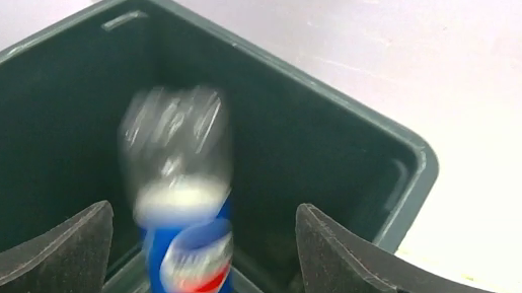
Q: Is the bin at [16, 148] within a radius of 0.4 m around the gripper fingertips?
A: Yes
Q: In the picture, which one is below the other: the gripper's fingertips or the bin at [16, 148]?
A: The gripper's fingertips
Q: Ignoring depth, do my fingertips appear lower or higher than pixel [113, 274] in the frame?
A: Higher
